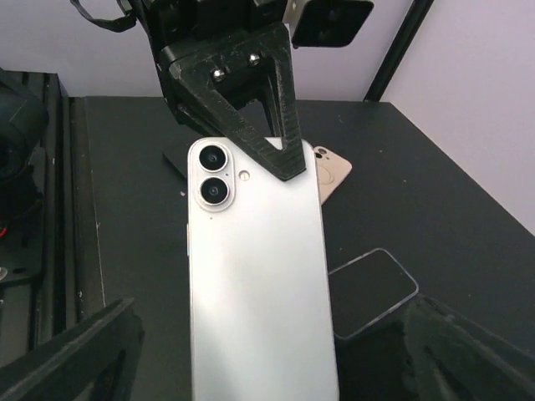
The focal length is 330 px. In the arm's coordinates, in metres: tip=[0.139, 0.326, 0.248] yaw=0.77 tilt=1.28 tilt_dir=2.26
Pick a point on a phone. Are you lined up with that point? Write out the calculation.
Phone: pixel (262, 337)
Spot straight below the gripper: (227, 394)
Gap right in the image ≈ 0.013 m
Gap up in the image ≈ 0.022 m
Image right, in the arm's axes = (cos(yaw), sin(yaw)) = (cos(0.77), sin(0.77)) = (0.718, 0.696)
Image up, in the arm's axes = (-sin(yaw), cos(yaw)) = (-0.696, 0.718)
Move = gap right × image right + gap up × image up = 0.013 × (0.718, 0.696) + 0.022 × (-0.696, 0.718) = (-0.006, 0.025) m
Target = tip + move = (0.139, 0.326) + (-0.006, 0.025) = (0.133, 0.351) m
Distance to move = √((-0.006)² + 0.025²) = 0.026 m
Lined up (within 0.02 m)? 0.026 ≥ 0.02, so no
